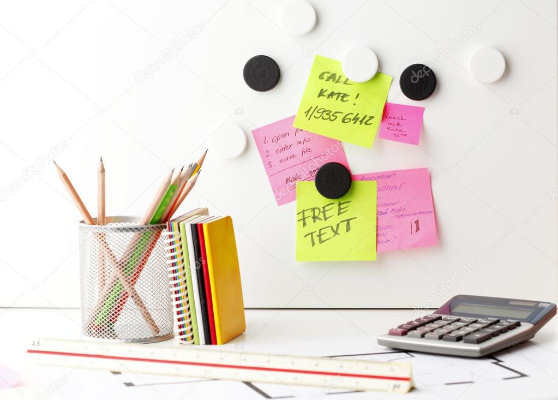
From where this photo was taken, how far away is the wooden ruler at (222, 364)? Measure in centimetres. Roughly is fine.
It's about 69 centimetres away.
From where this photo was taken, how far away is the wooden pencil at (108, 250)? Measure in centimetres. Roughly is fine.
It's about 77 centimetres away.
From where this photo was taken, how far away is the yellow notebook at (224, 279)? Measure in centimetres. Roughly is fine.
It's about 77 centimetres away.
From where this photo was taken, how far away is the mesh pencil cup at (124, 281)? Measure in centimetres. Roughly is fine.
It's about 77 centimetres away.
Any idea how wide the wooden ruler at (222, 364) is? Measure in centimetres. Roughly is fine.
2 centimetres or so.
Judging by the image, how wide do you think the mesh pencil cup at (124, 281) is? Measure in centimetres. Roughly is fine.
That'd be about 7 centimetres.
